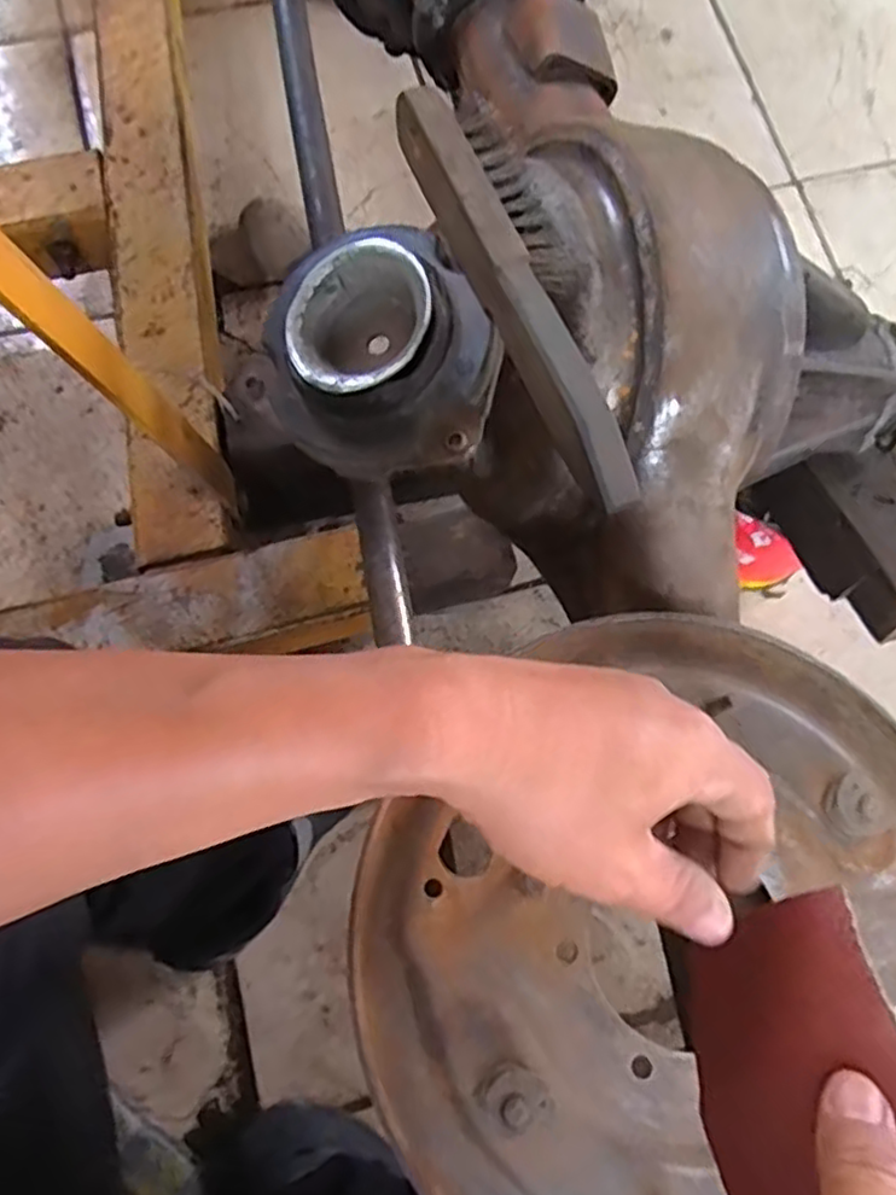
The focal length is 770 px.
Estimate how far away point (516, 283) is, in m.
0.339
